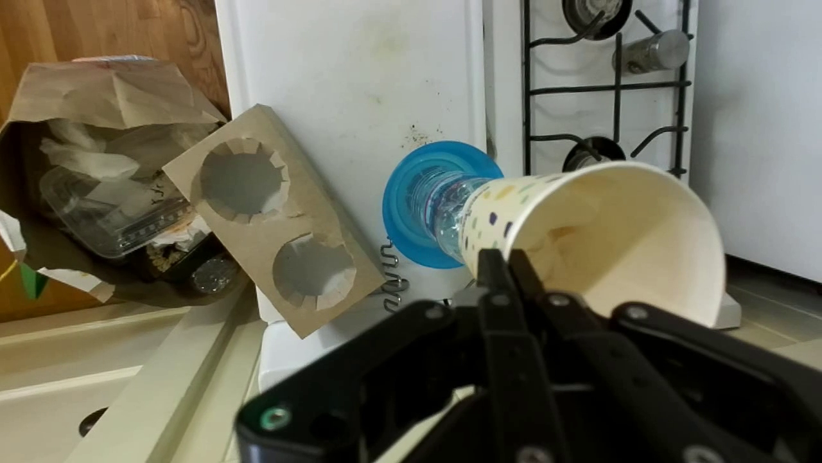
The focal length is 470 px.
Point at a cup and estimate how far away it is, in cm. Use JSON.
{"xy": [612, 227], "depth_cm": 21.8}
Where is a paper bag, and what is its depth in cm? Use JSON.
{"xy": [110, 95], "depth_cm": 62.0}
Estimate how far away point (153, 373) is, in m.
0.628
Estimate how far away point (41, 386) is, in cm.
93.8
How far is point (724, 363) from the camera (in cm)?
10.1
